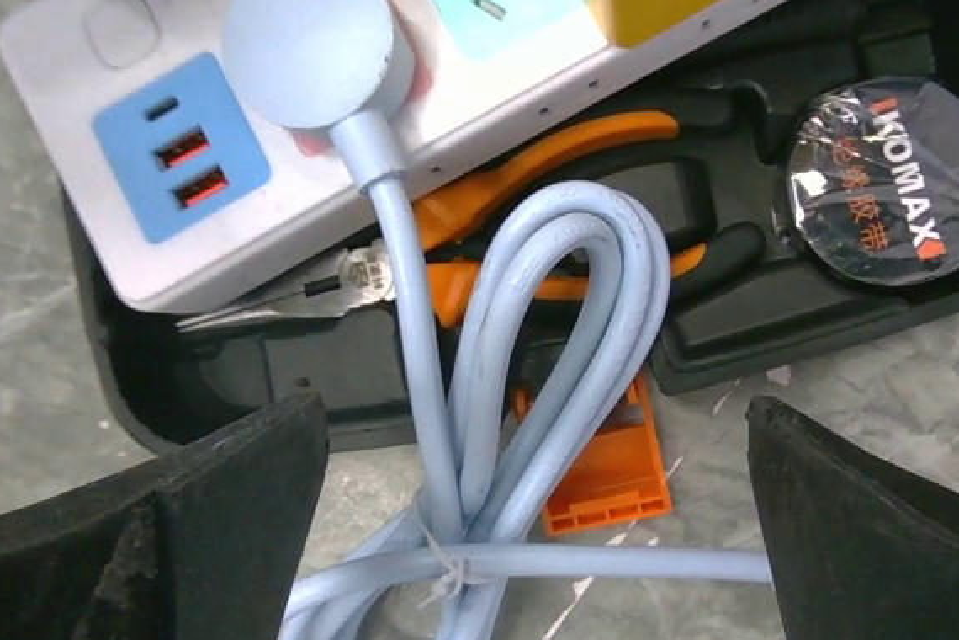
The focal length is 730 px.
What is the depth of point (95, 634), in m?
0.08
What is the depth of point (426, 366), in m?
0.15
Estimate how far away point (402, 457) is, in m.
0.22
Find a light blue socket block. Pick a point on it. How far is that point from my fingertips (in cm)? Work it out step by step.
Where the fingertips would meet: pixel (533, 410), depth: about 14.9 cm
Light blue socket block: pixel (140, 127), depth: about 16.1 cm
Forward = object depth - fingertip depth = 16.1 - 14.9 = 1.2 cm
Right of the fingertips: about -8.8 cm
Down from the fingertips: about -6.1 cm
Total distance = sqrt(forward^2 + right^2 + down^2) = sqrt(1.2^2 + (-8.8)^2 + (-6.1)^2) = 10.8 cm
